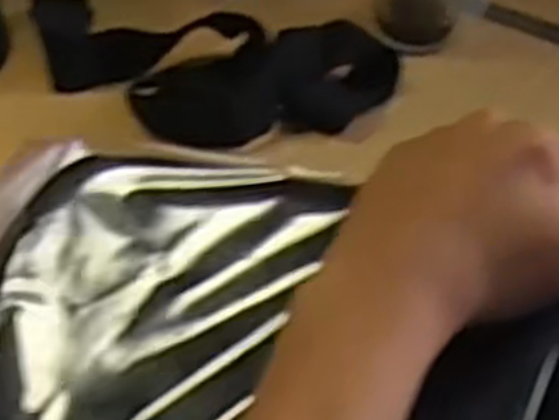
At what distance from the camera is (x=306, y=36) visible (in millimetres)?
648

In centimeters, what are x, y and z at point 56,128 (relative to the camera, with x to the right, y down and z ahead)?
(-12.7, -4.7, 61.2)

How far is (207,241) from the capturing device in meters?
0.419

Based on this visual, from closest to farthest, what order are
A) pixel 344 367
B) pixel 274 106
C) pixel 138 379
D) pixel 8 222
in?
pixel 344 367
pixel 138 379
pixel 8 222
pixel 274 106

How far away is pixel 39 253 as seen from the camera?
1.430 ft

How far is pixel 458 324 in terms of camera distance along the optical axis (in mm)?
329

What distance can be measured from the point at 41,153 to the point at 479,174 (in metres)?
0.238

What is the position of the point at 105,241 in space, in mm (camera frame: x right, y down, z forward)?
(-70, 13, 428)

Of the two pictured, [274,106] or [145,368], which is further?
[274,106]

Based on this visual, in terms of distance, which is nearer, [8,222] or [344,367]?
[344,367]

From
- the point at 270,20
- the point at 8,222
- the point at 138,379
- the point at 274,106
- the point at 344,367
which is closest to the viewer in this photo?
the point at 344,367

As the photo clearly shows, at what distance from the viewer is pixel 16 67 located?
65.2 cm

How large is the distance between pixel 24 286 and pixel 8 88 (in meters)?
0.247

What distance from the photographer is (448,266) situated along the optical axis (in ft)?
1.075

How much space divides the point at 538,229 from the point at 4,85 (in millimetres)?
399

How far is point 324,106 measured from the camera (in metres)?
0.644

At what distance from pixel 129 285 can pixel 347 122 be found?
0.258 metres

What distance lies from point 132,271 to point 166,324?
2.9cm

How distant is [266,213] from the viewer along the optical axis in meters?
0.423

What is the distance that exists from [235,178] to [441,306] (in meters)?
0.148

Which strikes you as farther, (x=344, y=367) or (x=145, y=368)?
(x=145, y=368)

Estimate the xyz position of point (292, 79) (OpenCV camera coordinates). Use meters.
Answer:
(0.009, -0.081, 0.646)

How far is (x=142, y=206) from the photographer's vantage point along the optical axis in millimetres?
436
